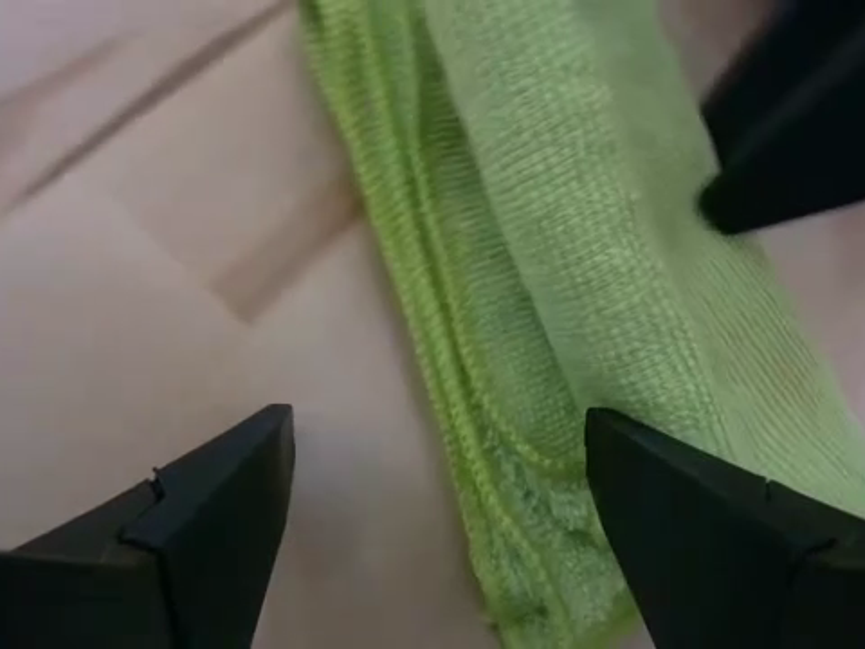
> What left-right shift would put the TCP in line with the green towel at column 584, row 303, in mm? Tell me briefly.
Should be 24 mm right.
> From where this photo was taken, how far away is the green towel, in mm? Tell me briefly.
Depth: 100 mm.
